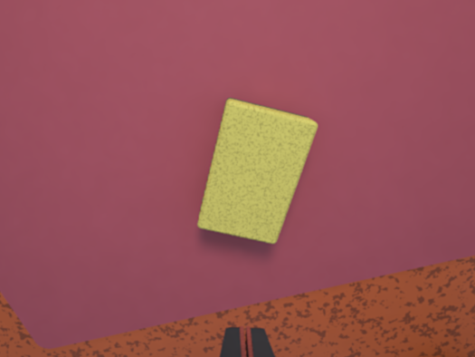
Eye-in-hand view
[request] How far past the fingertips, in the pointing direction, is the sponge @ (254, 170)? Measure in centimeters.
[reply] Approx. 11.1 cm.
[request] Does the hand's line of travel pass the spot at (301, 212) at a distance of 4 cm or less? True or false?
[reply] false
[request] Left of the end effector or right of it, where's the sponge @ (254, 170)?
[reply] Right.
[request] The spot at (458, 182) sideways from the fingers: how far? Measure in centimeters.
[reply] Maybe 18.2 cm to the right.
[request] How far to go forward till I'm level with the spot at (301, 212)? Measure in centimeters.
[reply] 13.8 cm from the fingertips.
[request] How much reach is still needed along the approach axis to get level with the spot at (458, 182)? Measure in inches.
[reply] It's 5.4 in.
